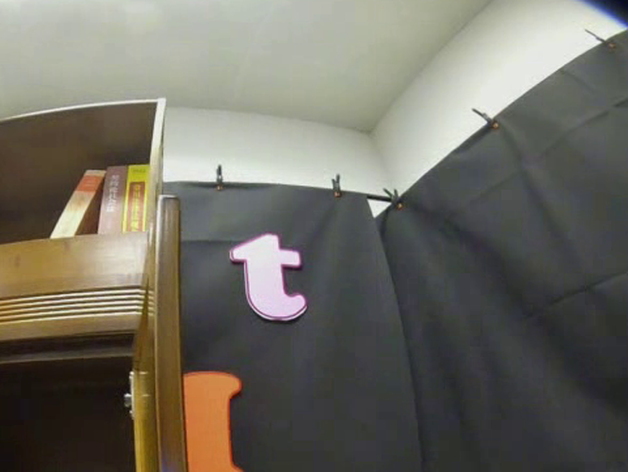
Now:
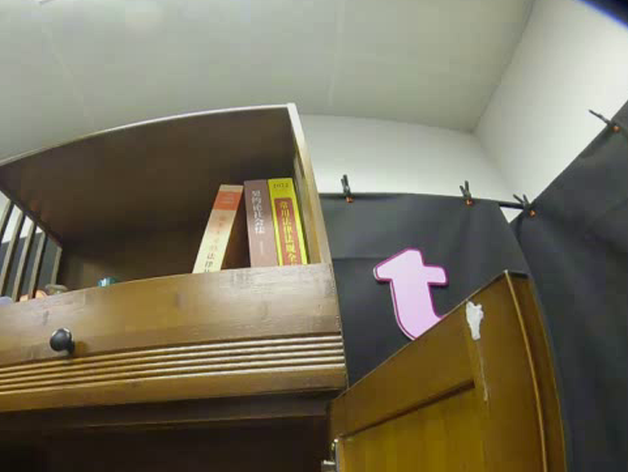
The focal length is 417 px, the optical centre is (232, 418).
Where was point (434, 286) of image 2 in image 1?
[287, 268]
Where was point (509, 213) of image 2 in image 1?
[377, 205]
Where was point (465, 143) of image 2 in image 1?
[359, 142]
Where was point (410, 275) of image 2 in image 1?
[265, 257]
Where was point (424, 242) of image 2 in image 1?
[285, 228]
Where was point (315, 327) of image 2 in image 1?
[126, 282]
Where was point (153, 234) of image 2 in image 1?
[27, 215]
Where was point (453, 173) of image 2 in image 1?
[337, 168]
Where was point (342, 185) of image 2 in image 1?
[216, 174]
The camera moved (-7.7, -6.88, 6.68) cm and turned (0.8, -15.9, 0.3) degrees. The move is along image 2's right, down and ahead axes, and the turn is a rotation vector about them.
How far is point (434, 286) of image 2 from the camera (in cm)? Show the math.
Same point in image 1: (287, 268)
Lens distortion: too large to triangulate
Depth: about 89.4 cm
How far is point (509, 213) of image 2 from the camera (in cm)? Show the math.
Same point in image 1: (377, 205)
Lens distortion: too large to triangulate
Depth: about 96.0 cm
